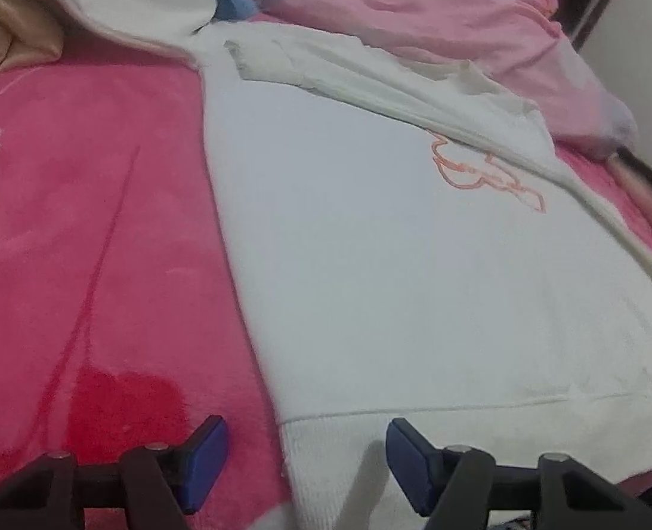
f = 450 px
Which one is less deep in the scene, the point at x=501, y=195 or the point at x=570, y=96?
The point at x=501, y=195.
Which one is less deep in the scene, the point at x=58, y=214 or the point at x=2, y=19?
The point at x=58, y=214.
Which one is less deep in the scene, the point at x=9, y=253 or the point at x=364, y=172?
The point at x=9, y=253.
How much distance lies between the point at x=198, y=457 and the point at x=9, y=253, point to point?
132 millimetres.
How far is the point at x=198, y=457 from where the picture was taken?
99 millimetres.
